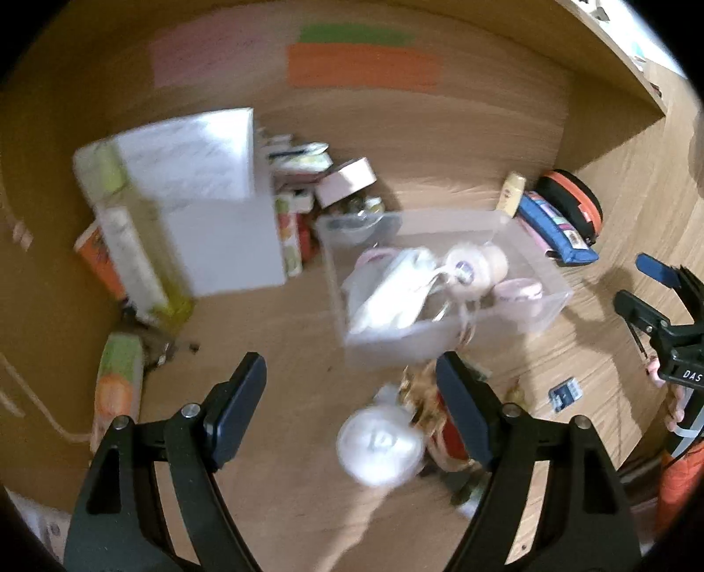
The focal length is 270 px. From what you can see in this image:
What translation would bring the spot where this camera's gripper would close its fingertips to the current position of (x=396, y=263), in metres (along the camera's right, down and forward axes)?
(0.037, -0.052, 0.091)

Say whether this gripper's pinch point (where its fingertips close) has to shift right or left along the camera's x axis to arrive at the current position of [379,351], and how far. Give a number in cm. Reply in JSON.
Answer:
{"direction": "right", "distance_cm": 2.3}

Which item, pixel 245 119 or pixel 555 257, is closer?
pixel 245 119

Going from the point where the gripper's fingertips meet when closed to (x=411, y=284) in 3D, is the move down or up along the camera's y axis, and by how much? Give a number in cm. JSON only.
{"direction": "up", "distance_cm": 3.5}

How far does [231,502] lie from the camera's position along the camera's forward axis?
0.492 ft

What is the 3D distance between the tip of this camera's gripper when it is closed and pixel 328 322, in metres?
0.159

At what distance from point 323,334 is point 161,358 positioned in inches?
7.18

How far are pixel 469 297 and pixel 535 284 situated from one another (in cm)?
7.9

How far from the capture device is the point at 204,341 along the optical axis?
0.849 ft

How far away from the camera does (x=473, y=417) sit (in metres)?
0.072

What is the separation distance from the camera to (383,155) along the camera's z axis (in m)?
0.362

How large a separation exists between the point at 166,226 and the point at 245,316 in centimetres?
13.4

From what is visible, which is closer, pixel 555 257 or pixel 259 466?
pixel 259 466

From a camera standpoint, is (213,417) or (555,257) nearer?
(213,417)

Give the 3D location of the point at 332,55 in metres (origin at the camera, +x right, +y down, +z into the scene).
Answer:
(-0.024, -0.283, 0.244)

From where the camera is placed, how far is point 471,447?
0.222 ft

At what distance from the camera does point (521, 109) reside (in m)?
0.327

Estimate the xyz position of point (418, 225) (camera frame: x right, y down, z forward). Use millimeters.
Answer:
(82, -73, 322)

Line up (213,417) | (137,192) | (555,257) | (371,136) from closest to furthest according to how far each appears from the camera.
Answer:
(213,417) → (137,192) → (371,136) → (555,257)

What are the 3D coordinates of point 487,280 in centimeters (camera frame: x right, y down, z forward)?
(14.3, -0.5, 26.0)

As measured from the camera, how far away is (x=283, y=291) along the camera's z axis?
316mm

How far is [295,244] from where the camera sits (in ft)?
1.000

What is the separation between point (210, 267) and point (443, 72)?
0.403 meters

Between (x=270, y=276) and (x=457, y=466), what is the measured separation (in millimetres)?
272

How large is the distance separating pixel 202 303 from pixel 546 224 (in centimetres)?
53.2

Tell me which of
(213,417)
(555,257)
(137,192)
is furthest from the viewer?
(555,257)

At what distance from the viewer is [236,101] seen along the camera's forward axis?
257 millimetres
